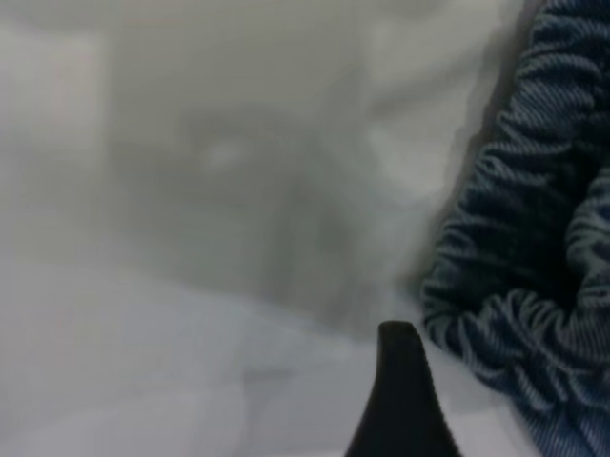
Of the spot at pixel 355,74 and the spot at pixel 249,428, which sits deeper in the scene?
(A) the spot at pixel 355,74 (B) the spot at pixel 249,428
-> B
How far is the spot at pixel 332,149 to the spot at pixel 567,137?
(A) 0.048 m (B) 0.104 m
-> A
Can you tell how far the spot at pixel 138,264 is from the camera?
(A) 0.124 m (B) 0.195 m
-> A
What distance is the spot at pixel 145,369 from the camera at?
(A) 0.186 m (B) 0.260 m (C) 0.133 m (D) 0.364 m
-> C
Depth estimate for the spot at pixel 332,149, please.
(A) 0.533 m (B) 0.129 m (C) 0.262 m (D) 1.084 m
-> B
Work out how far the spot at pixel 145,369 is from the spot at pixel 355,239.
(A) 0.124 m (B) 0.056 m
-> B
